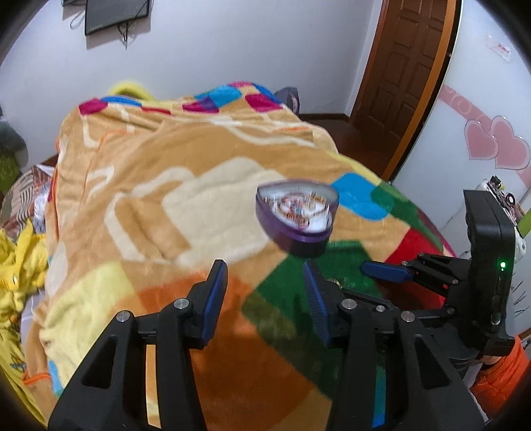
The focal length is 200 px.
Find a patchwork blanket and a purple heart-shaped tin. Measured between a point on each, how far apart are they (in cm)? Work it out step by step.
Patchwork blanket: at (159, 172), depth ≈ 26.1 cm
Purple heart-shaped tin: at (296, 212), depth ≈ 22.6 cm
Difference across the image ≈ 19.6 cm
Depth difference = 26.1 − 22.6 = 3.5 cm
Distance = √(difference across the image² + depth difference²) = √(19.6² + 3.5²) = 19.9 cm
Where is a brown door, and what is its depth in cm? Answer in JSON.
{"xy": [404, 76], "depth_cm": 115.2}
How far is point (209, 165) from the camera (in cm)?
28.2
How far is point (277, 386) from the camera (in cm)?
10.6
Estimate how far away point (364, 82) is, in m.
1.57
